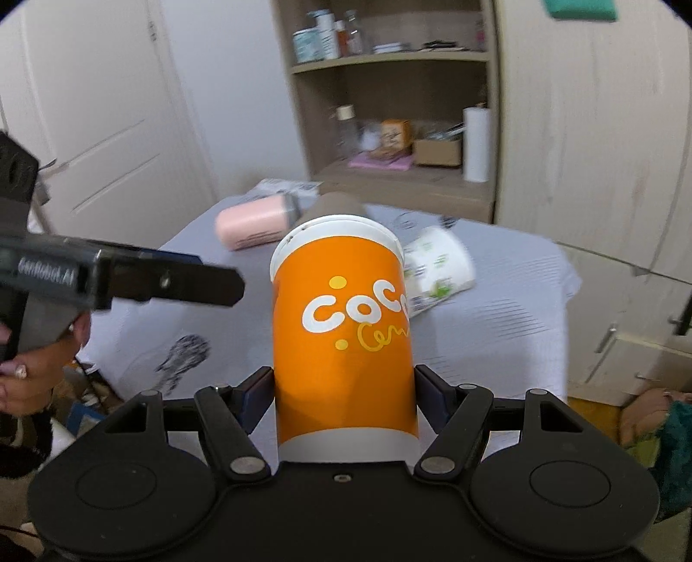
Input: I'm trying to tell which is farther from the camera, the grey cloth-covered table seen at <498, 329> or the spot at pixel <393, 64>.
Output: the spot at pixel <393, 64>
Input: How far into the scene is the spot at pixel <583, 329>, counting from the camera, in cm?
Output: 64.3 centimetres
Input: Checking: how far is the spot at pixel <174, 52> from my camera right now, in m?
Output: 1.020 metres
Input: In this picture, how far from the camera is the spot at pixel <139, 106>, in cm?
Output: 100.2 centimetres
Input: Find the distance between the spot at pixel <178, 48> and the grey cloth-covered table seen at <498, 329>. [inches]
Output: 65.5 inches
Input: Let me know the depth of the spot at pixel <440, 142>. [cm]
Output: 72.0 centimetres
